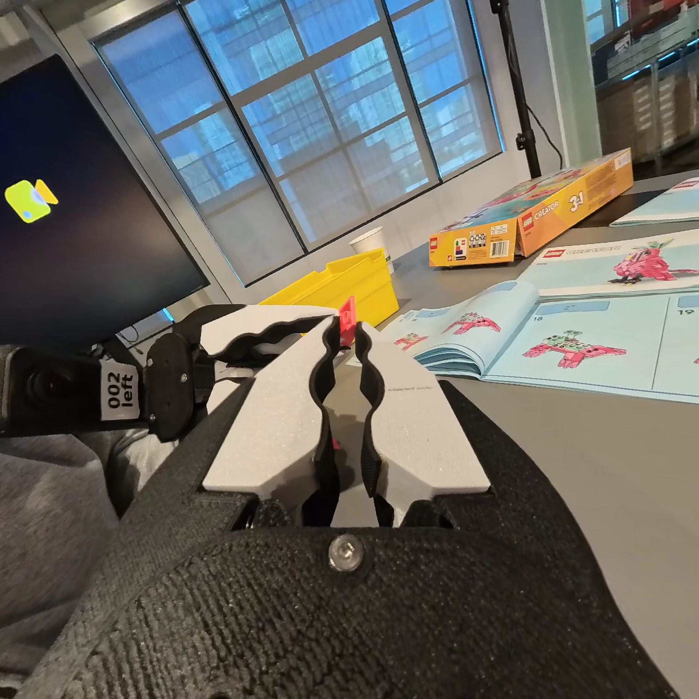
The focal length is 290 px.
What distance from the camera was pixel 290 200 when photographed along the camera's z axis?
2.793m

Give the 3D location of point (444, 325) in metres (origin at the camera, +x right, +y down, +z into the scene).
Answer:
(0.112, -0.029, 0.346)

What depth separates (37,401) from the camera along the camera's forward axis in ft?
0.479

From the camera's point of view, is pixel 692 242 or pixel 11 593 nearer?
pixel 11 593

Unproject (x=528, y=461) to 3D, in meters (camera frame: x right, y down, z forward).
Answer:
(0.043, 0.027, 0.070)

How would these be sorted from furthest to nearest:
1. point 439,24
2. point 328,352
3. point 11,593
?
point 439,24 → point 11,593 → point 328,352

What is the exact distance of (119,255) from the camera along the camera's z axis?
1.322m

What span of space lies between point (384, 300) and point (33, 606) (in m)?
0.446

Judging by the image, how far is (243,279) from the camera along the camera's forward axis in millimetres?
2910

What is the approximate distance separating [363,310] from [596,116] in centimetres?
365.4

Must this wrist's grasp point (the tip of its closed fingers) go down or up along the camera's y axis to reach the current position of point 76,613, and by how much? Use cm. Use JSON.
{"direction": "down", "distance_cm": 5.6}

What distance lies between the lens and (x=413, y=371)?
9.9cm

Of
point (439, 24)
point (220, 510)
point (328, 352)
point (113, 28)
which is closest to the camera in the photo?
point (220, 510)

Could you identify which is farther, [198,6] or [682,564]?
[198,6]

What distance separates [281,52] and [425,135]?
142.3 cm

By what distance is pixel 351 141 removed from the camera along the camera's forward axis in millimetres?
2752

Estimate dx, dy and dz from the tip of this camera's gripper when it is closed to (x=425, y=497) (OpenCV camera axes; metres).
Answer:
(0.017, 0.046, -0.090)

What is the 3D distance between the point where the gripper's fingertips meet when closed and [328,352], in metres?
0.048

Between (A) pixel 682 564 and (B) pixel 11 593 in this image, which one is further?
(B) pixel 11 593

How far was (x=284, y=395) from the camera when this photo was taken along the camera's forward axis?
0.090 metres

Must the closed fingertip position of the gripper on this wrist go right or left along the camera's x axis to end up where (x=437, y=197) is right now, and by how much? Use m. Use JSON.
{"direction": "right", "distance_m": 0.887}

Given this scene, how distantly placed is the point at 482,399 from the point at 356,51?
3.509m

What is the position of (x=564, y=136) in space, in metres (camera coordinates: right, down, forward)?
(1.902, -1.880, 2.591)

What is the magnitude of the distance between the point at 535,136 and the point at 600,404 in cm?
376.7

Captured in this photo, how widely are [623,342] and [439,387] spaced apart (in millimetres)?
211

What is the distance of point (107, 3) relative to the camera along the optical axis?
209.7 centimetres

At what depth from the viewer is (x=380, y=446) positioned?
7.3 centimetres
